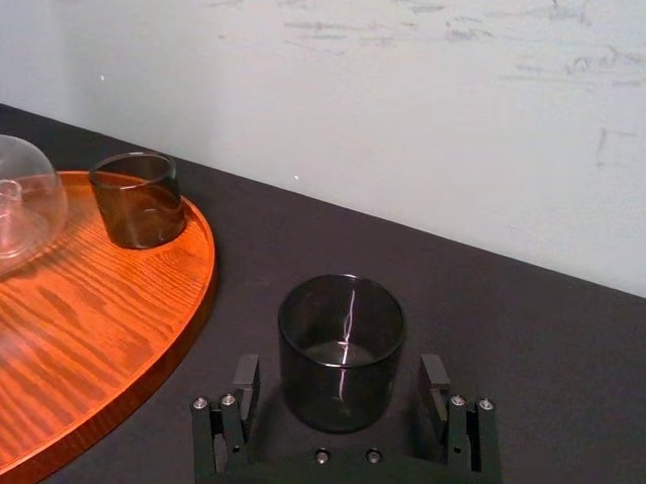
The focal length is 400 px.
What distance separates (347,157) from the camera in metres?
0.399

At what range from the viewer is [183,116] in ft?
1.576

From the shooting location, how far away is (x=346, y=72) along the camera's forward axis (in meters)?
0.358

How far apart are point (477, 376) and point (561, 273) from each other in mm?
163

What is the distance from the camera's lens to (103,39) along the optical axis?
484mm

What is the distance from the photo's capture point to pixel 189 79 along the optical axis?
1.470 ft

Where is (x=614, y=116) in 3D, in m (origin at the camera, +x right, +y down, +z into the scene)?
(0.207, -0.089, 0.280)

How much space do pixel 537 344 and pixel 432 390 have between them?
0.154 metres

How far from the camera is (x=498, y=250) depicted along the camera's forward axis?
36.8 centimetres

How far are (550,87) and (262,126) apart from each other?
0.272 m

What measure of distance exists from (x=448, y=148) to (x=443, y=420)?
0.847 feet

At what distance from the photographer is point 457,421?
14.4 cm

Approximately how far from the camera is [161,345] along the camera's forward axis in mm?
254

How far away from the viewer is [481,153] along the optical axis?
33.6 centimetres

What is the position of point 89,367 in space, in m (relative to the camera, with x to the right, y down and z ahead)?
(-0.142, 0.076, 0.240)

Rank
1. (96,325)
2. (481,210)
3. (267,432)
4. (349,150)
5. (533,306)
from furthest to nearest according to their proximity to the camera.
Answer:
1. (349,150)
2. (481,210)
3. (533,306)
4. (96,325)
5. (267,432)

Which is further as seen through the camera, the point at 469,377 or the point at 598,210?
the point at 598,210

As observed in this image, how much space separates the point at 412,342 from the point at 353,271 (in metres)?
0.084

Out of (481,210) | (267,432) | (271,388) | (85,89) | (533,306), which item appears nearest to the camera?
(267,432)

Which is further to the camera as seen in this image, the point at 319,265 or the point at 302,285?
the point at 319,265

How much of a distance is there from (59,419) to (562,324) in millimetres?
328

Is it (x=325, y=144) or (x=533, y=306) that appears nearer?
(x=533, y=306)

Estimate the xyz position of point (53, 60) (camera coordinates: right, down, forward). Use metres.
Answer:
(-0.374, -0.252, 0.552)
